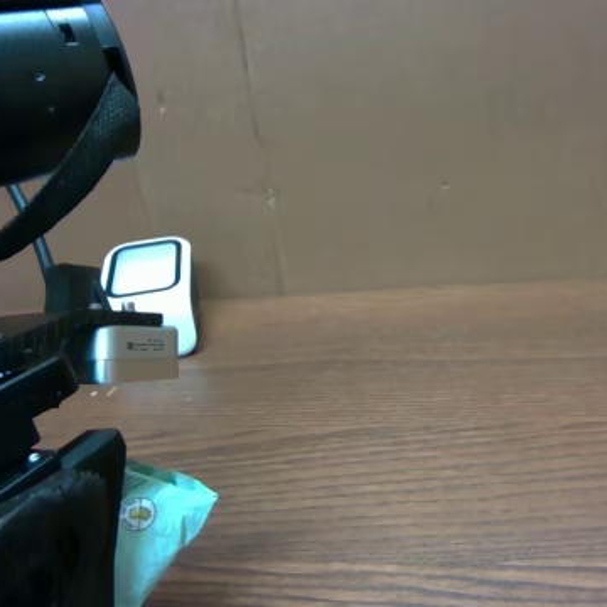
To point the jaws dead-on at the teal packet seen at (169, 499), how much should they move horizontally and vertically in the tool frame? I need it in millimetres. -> 75 mm to the left, 84 mm down
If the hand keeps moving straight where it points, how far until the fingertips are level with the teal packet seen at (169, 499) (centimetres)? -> 8.5 cm
